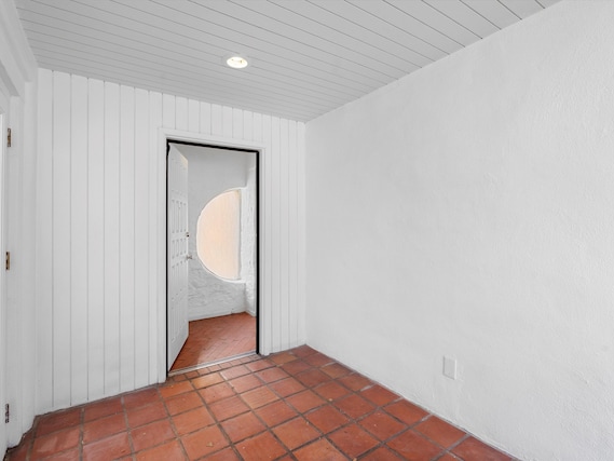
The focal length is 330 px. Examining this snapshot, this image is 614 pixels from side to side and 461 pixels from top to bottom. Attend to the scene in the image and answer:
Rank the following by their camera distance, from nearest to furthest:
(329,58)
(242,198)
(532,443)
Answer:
(532,443)
(329,58)
(242,198)

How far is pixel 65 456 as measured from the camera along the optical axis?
1.84 metres

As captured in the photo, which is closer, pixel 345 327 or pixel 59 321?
pixel 59 321

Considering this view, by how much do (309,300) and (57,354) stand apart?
2145 millimetres

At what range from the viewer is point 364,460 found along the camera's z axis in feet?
6.02

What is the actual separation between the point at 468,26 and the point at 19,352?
318 cm

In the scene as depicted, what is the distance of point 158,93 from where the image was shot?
2.62 metres

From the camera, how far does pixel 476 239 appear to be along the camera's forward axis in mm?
2027

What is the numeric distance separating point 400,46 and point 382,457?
2400mm

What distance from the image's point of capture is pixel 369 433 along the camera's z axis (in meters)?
2.06

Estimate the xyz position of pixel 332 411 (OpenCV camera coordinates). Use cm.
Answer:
(18, 125, 229)

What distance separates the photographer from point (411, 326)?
7.93ft

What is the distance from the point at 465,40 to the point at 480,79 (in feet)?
0.81

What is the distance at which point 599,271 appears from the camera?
1.56 meters

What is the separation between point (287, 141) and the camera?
339 centimetres

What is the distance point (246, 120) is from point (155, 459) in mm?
2650

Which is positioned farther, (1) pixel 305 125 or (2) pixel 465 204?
(1) pixel 305 125

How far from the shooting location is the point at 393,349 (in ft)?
8.40

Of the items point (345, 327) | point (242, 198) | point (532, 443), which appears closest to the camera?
point (532, 443)

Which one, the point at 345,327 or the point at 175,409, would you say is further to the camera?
the point at 345,327

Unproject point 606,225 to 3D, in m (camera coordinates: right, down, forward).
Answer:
(1.37, -0.02, 1.53)

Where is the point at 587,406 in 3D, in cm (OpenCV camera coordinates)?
(134, 84, 160)

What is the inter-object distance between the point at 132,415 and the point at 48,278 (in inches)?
43.5
